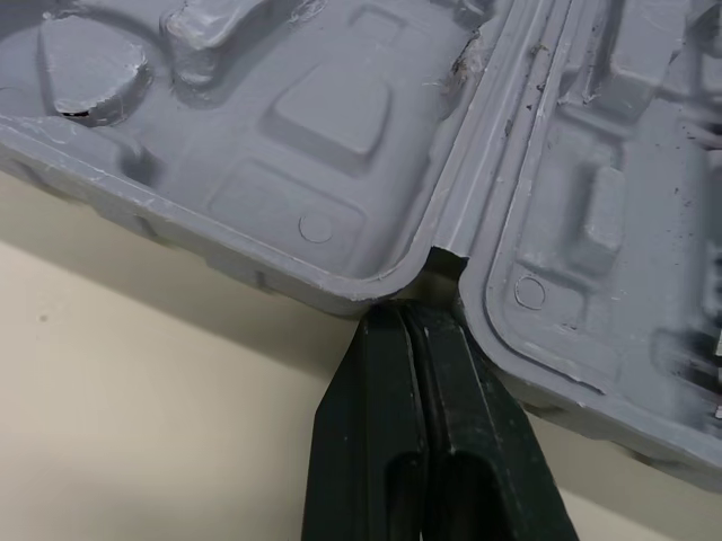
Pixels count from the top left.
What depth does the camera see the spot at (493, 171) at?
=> 99 mm
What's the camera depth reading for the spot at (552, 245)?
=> 105 mm
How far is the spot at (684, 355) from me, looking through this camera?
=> 102 mm
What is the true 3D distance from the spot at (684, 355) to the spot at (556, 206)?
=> 45 mm
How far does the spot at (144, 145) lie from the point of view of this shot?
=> 103 mm
